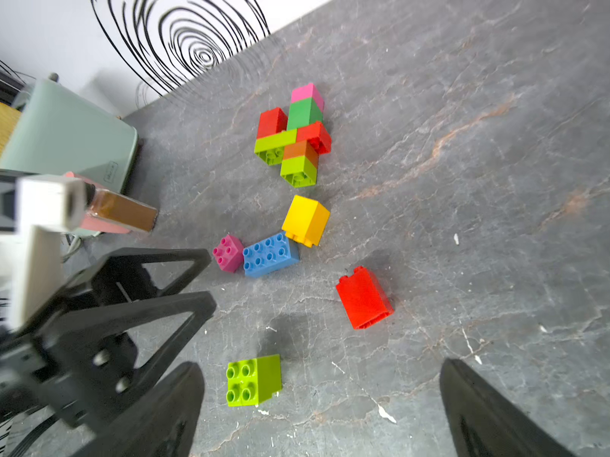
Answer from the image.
> Sideways adjustment for the lime brick at pixel (253, 376)? Reply in plain English.
The TCP must translate sideways to align with the lime brick at pixel (253, 376), by 0.057 m left.
> fingertips to the pink brick at pixel (307, 91) under 0.2 m? Return a boolean.
False
> How far must I translate sideways so my jaws align with the long blue brick at pixel (271, 254)? Reply in plain English.
Seen from the wrist camera, the long blue brick at pixel (271, 254) is offset from the fingertips by 0.058 m left.
> Going 0.2 m along the direction the fingers point: short of the lime brick at pixel (253, 376) still? Return a boolean.
False
